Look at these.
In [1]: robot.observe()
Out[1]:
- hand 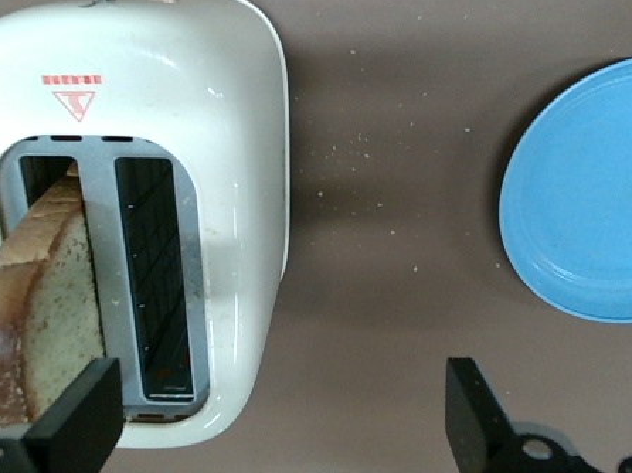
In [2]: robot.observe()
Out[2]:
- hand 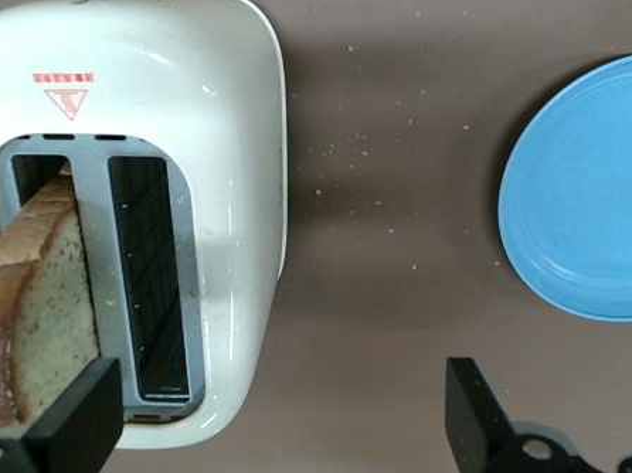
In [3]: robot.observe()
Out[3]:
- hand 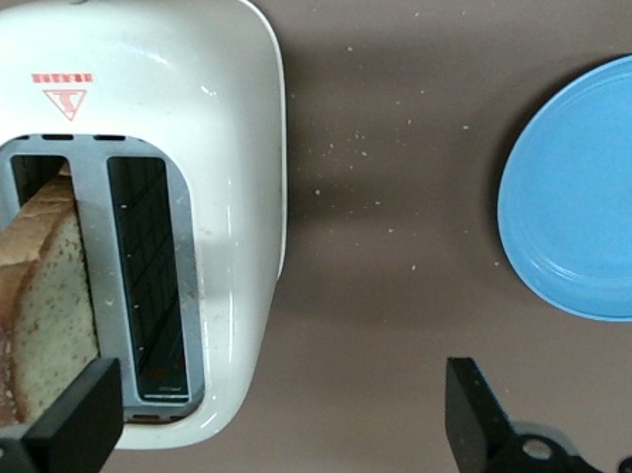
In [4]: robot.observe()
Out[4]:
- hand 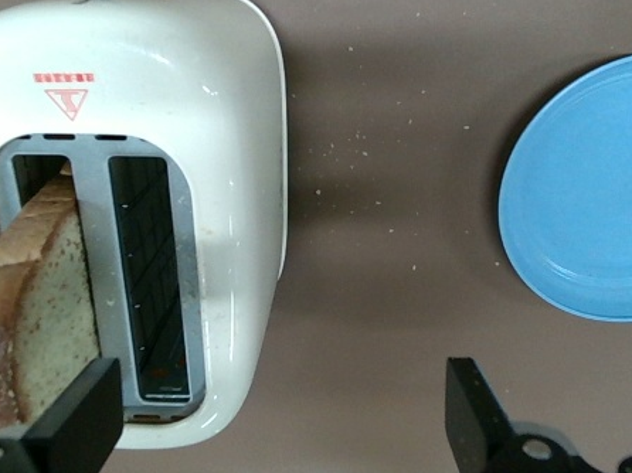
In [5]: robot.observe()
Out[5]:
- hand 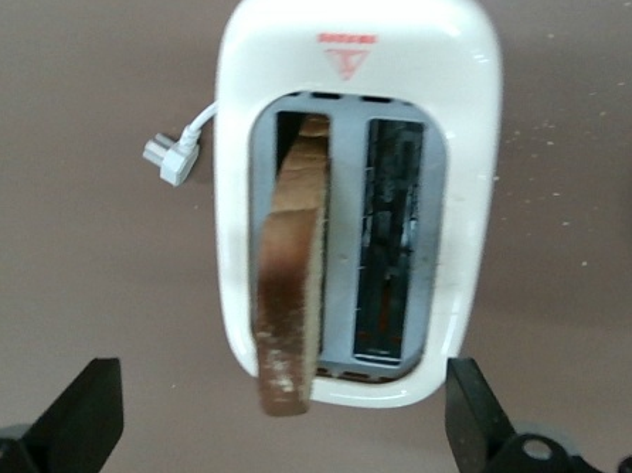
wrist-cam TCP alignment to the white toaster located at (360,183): right: 3 cm; up: 4 cm
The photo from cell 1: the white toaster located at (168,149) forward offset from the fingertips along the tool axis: 7 cm
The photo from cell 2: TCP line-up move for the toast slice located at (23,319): left: 10 cm; up: 0 cm
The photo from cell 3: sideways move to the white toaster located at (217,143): left: 3 cm
